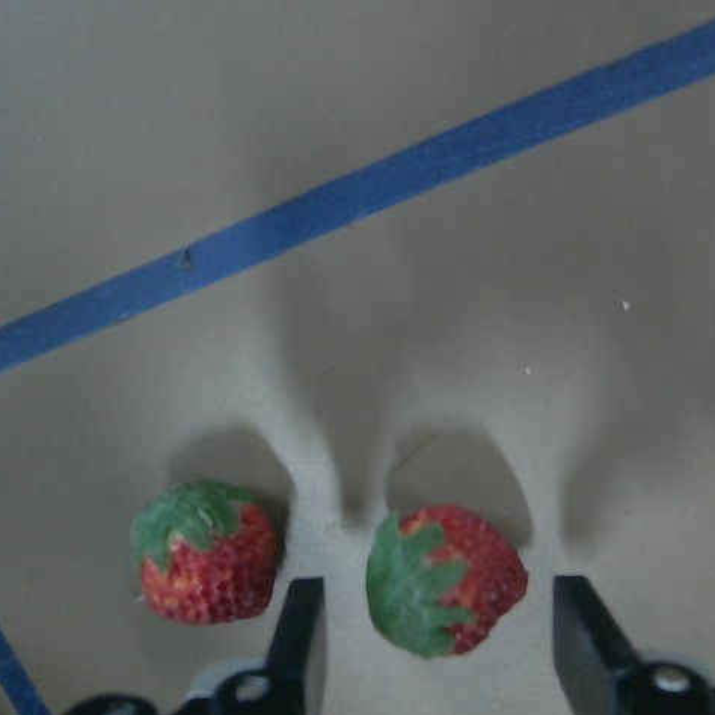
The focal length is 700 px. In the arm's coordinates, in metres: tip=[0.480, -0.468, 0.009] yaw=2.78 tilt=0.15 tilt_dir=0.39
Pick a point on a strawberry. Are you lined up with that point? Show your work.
Strawberry: at (204, 542)
Going straight down, the gripper lands at: (438, 616)
Gap right in the picture ≈ -0.049 m
Gap up in the picture ≈ 0.022 m
Picture right, in the arm's axes = (cos(yaw), sin(yaw)) = (cos(2.78), sin(2.78)) = (-0.935, 0.354)
Picture up, in the arm's axes = (-sin(yaw), cos(yaw)) = (-0.354, -0.935)
Move = gap right × picture right + gap up × picture up = -0.049 × (-0.935, 0.354) + 0.022 × (-0.354, -0.935) = (0.038, -0.038) m
Target = tip + move = (0.480, -0.468) + (0.038, -0.038) = (0.518, -0.506) m
Length of the move = √(0.038² + (-0.038)²) = 0.054 m
Lined up (within 0.02 m)? 0.054 ≥ 0.02, so no
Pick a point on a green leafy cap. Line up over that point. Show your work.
Green leafy cap: at (408, 584)
Going straight down, the gripper lands at: (438, 616)
Gap right in the picture ≈ -0.006 m
Gap up in the picture ≈ 0.015 m
Picture right, in the arm's axes = (cos(yaw), sin(yaw)) = (cos(2.78), sin(2.78)) = (-0.935, 0.354)
Picture up, in the arm's axes = (-sin(yaw), cos(yaw)) = (-0.354, -0.935)
Move = gap right × picture right + gap up × picture up = -0.006 × (-0.935, 0.354) + 0.015 × (-0.354, -0.935) = (0.000, -0.016) m
Target = tip + move = (0.480, -0.468) + (0.000, -0.016) = (0.480, -0.484) m
Length of the move = √(0.000² + (-0.016)²) = 0.016 m
Lined up before moving (within 0.02 m)? 0.016 < 0.02, so yes
